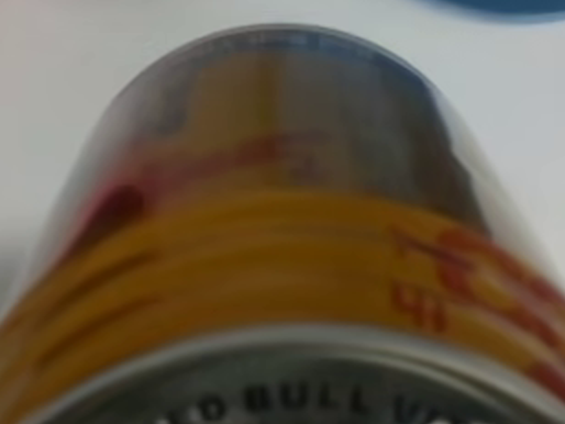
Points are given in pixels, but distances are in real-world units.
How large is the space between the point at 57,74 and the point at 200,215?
19.2 centimetres

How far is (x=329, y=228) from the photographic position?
0.088m

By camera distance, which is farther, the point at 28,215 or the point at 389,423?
the point at 28,215

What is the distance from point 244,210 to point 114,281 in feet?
0.039

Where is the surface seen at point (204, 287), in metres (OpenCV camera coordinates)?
(-0.006, 0.005, 0.082)

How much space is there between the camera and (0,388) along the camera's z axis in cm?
8.5

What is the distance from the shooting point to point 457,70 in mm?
290

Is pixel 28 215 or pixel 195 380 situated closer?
pixel 195 380

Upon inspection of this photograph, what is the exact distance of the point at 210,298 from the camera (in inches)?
3.16

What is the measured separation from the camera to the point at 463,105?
11.55 inches

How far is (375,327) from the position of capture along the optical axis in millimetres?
77

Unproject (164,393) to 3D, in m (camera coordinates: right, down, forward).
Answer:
(-0.008, 0.012, 0.077)

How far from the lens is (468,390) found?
78 millimetres

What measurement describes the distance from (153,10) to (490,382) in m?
0.208

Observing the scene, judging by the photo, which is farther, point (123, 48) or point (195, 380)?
point (123, 48)

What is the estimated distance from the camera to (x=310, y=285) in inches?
3.18

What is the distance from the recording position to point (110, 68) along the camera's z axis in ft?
0.901

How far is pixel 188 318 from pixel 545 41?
0.232 metres

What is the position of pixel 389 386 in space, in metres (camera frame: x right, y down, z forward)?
(0.007, 0.012, 0.077)
